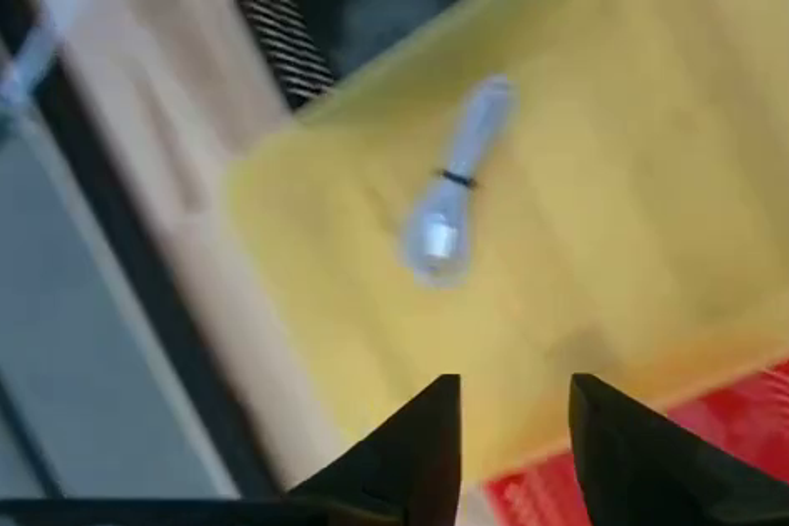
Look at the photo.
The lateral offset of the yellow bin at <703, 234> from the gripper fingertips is 106 millimeters right.
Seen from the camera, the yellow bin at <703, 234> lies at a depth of 270 millimeters.
